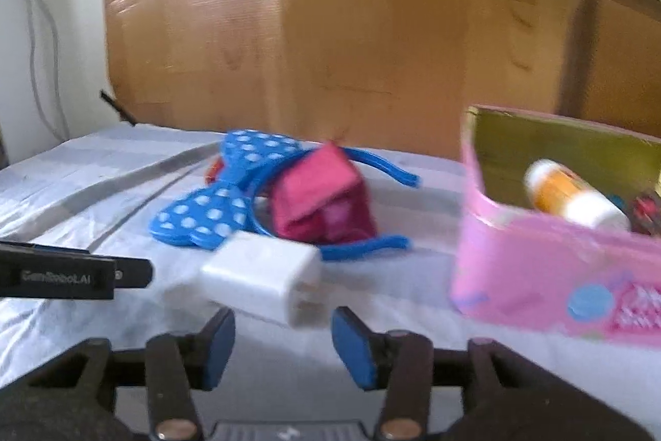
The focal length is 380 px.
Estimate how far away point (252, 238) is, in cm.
23.2
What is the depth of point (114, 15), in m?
0.552
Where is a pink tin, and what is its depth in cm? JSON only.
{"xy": [534, 280], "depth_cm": 16.9}
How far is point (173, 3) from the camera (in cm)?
49.5
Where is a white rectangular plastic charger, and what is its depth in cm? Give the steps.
Location: (261, 277)
Opposite edges: (210, 258), (315, 290)
Apparent span = √((315 - 210)² + (290 - 258)²) = 110 px
Physical span ≈ 6.3 cm
Depth = focal length · physical span / apparent span = 380 · 6.3 / 110 = 21.8 cm
